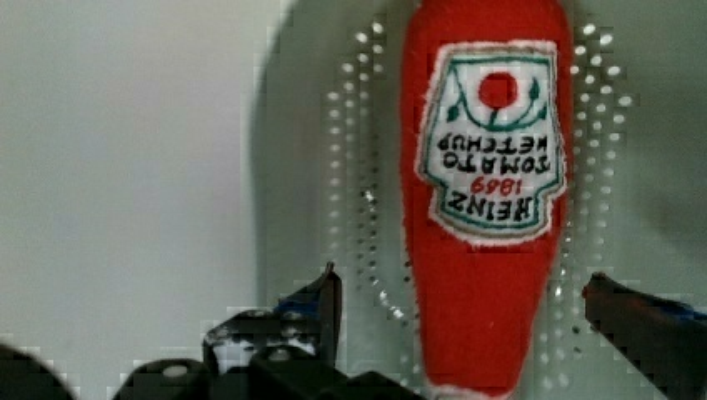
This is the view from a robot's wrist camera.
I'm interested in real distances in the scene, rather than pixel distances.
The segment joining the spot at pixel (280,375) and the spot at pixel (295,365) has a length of 0.004 m.
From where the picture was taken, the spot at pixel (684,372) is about 0.120 m away.
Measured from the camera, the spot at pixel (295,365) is 0.098 m away.
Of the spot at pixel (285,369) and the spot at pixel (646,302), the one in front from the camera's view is the spot at pixel (285,369).
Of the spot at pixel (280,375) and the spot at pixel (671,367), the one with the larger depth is the spot at pixel (671,367).
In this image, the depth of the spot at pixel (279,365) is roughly 0.098 m.
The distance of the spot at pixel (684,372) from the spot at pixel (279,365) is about 0.094 m.
